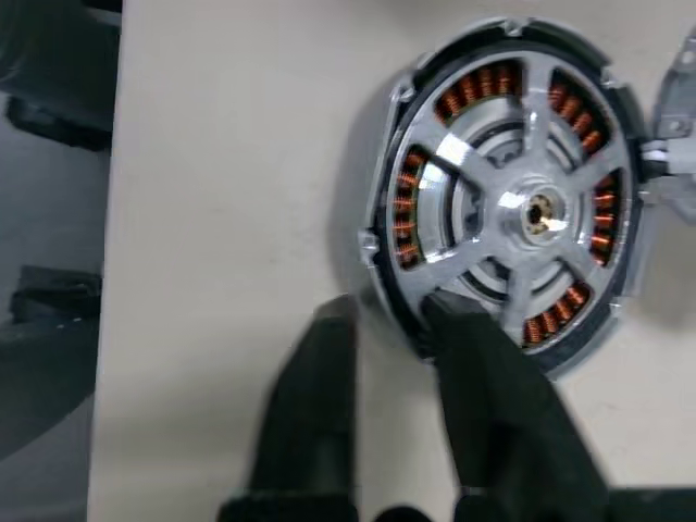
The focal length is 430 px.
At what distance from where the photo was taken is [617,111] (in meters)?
0.106

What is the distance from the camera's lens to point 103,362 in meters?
0.091

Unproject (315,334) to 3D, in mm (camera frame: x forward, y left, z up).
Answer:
(81, 5, -14)

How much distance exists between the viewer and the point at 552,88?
4.11 inches

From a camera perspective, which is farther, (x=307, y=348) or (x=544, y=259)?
(x=544, y=259)

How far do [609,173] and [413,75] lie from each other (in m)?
0.058

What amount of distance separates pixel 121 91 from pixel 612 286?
128 mm

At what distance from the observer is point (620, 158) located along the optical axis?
0.352 ft

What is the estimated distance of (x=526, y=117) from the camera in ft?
0.329

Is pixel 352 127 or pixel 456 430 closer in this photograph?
pixel 456 430

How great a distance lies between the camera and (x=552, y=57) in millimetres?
100

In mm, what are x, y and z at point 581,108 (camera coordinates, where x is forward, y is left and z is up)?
(106, -60, 39)

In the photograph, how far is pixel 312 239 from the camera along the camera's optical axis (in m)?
0.101

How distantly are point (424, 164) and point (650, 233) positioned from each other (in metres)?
0.069

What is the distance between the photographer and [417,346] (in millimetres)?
100

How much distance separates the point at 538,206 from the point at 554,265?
0.057 feet

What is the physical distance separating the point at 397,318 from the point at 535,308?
0.040 m

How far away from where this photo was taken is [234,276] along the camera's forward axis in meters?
0.099

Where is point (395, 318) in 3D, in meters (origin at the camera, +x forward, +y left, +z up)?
(0.100, -0.012, -0.013)

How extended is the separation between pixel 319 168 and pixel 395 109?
2.2 centimetres

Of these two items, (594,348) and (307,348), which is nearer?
(307,348)
